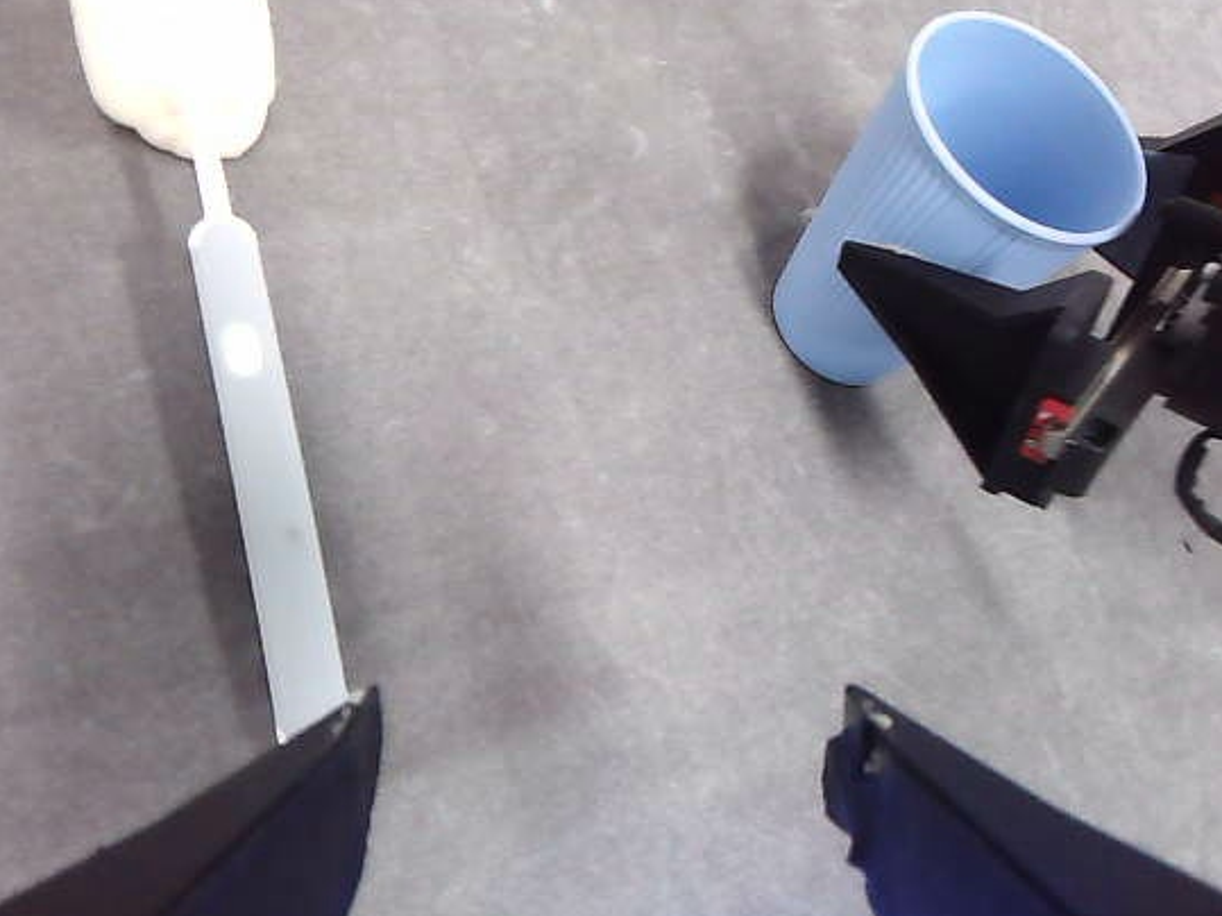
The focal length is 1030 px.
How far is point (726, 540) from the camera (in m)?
0.34
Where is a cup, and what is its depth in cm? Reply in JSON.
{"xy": [994, 164], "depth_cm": 34.3}
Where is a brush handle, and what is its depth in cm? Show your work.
Pixel: (300, 649)
Opposite edges: (233, 480), (302, 467)
Span in pixels = sqrt((302 - 233)^2 + (480 - 467)^2) = 70 px
Real span: about 1.8 cm
Depth = focal length * real span / span in pixels = 1030 * 1.8 / 70 = 26.5 cm
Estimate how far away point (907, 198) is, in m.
0.30
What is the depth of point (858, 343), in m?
0.36
